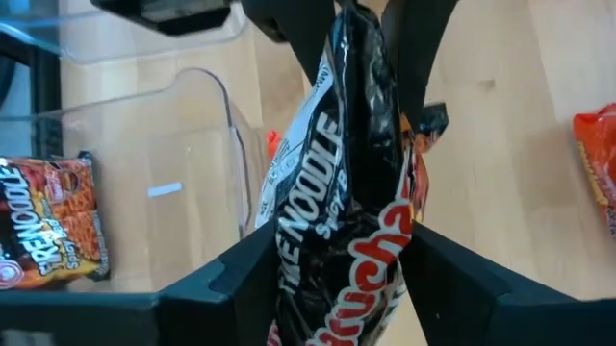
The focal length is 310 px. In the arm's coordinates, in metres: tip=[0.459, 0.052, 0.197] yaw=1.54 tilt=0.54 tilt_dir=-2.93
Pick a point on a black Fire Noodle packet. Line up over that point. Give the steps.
Black Fire Noodle packet: pixel (347, 192)
Going straight down, the gripper lands at: (339, 230)
Error right in the image ~ 0.004 m
Error up in the image ~ 0.010 m
Image right, in the arm's axes = (cos(yaw), sin(yaw)) = (cos(1.54), sin(1.54)) = (0.031, 1.000)
Image up, in the arm's axes = (-sin(yaw), cos(yaw)) = (-1.000, 0.031)
Move = error right * image right + error up * image up = 0.004 * (0.031, 1.000) + 0.010 * (-1.000, 0.031) = (-0.010, 0.004) m
Target = tip + move = (0.459, 0.052) + (-0.010, 0.004) = (0.449, 0.056) m
Length of the move = sqrt((-0.010)**2 + 0.004**2) = 0.011 m
Lined up before moving (within 0.02 m)? 0.011 < 0.02, so yes
